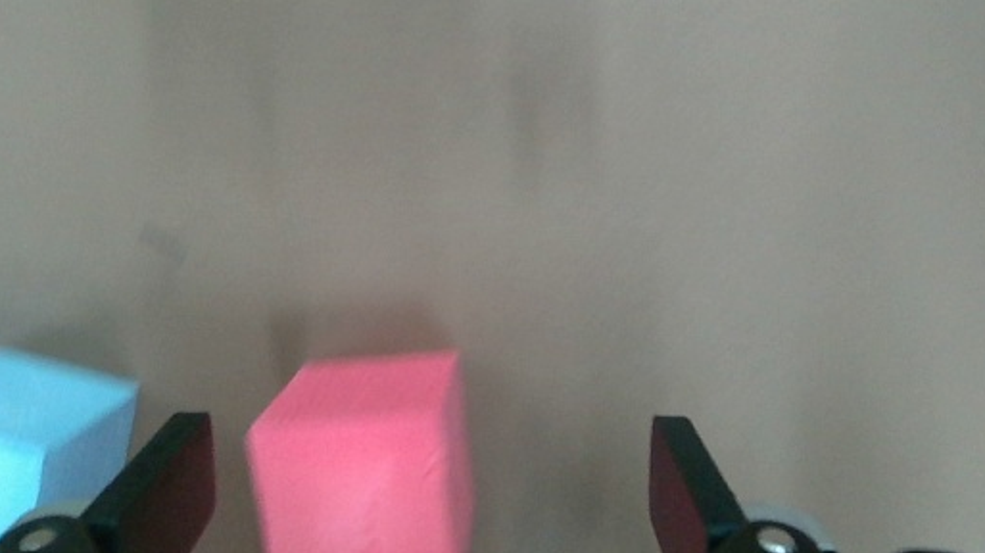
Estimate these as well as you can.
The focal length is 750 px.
If a detector's box slid from the light blue block at (x=8, y=432) onto the pink block at (x=360, y=448) by mistake, did it slide left or right?
Options: left | right
Answer:
right
If I pad the canvas so the light blue block at (x=8, y=432) ends up centred, which side needs no padding, right or left?
Options: left | right
Answer:
right
